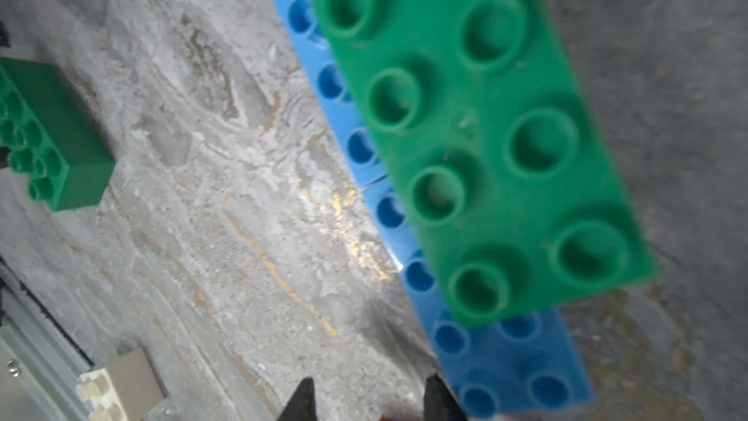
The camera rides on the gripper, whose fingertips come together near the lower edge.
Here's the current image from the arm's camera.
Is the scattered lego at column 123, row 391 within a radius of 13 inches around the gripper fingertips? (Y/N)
Y
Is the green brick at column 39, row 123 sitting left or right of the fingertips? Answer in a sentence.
Relative to the end effector, the green brick at column 39, row 123 falls on the left.
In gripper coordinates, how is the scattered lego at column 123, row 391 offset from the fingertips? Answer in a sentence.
The TCP reaches the scattered lego at column 123, row 391 after a tool-frame translation of 0.132 meters to the left, 0.061 meters down and 0.045 meters forward.
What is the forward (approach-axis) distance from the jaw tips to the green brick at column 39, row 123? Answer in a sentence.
Along the gripper's pointing direction, the green brick at column 39, row 123 lies ahead of the fingertips by 0.073 meters.
